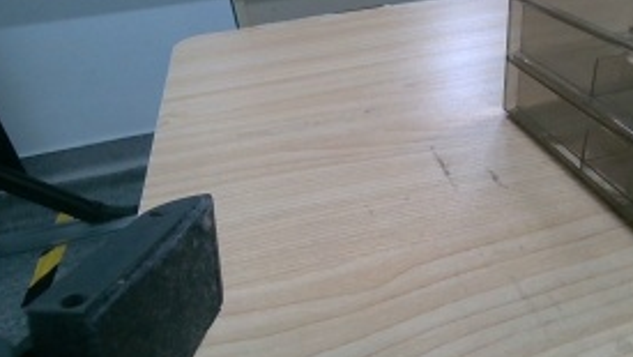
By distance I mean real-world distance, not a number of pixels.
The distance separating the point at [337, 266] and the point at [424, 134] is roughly 0.11 metres.
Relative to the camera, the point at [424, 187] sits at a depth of 0.23 metres.
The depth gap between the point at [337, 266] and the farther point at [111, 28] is 1.09 metres.
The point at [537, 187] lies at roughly 0.22 metres from the camera.
